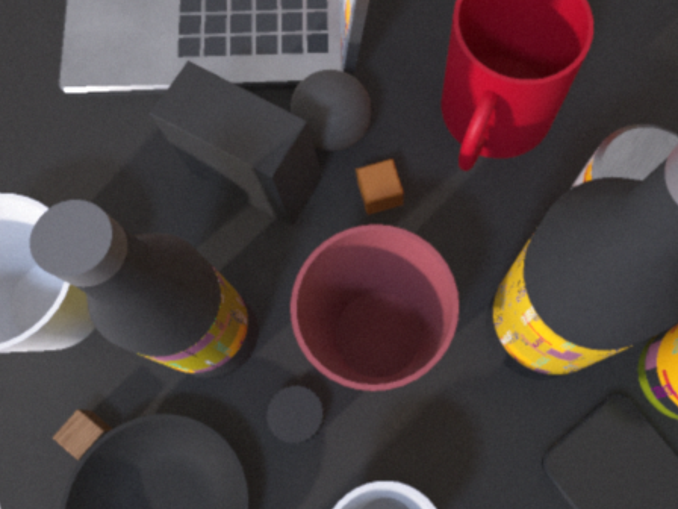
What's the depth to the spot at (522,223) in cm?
About 51.6 centimetres from the camera.
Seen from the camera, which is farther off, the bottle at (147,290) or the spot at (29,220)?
The spot at (29,220) is further away.
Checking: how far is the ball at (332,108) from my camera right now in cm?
Roughly 48.9 centimetres.
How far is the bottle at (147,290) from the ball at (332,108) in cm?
My estimate is 20.7 centimetres.
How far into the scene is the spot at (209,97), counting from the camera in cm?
That's 44.9 centimetres.
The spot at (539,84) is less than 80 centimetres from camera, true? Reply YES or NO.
YES
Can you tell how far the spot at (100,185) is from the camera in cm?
About 54.5 centimetres from the camera.
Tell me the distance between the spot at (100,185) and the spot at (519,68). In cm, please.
Best guess: 32.0 centimetres.
